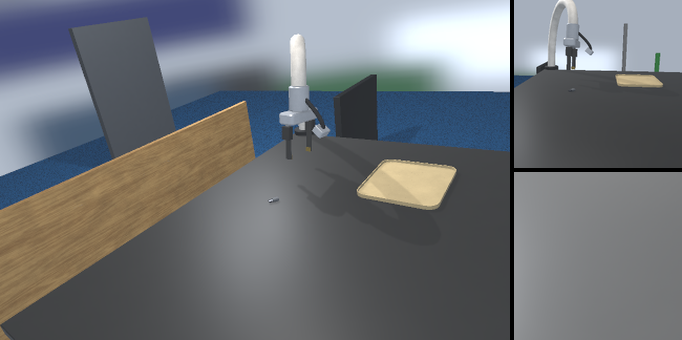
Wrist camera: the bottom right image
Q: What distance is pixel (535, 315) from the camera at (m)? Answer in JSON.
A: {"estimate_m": 0.20}
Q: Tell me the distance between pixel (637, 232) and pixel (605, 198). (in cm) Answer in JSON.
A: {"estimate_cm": 3}
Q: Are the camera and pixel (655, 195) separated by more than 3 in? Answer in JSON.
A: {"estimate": true}
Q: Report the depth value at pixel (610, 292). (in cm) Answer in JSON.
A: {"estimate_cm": 20}
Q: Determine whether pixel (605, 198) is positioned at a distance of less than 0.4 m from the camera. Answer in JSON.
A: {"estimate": true}
